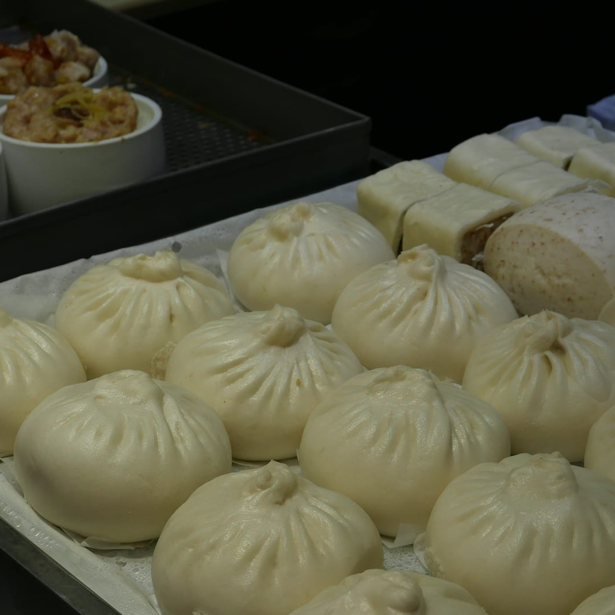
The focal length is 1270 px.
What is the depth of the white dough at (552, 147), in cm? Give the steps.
Opposite edges: (515, 139), (599, 143)
Actual size ~ 5.8 cm
Size in pixels = sqrt((599 - 515)**2 + (143 - 139)**2) = 84 px
Depth = focal length * actual size / size in pixels = 1270 * 5.8 / 84 = 87.7 cm
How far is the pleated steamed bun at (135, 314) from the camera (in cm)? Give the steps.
Opposite edges: (88, 375), (206, 268)
Actual size ~ 8.4 cm
Size in pixels = sqrt((206 - 88)**2 + (375 - 268)**2) = 159 px
Depth = focal length * actual size / size in pixels = 1270 * 8.4 / 159 = 67.1 cm
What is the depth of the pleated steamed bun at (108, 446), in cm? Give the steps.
Opposite edges: (13, 456), (231, 456)
Actual size ~ 9.6 cm
Size in pixels = 231 - 13 = 218 px
Depth = focal length * actual size / size in pixels = 1270 * 9.6 / 218 = 55.9 cm
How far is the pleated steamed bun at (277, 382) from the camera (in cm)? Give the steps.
Opposite edges: (182, 339), (296, 454)
Actual size ~ 8.0 cm
Size in pixels = sqrt((296 - 182)**2 + (454 - 339)**2) = 162 px
Depth = focal length * actual size / size in pixels = 1270 * 8.0 / 162 = 62.7 cm
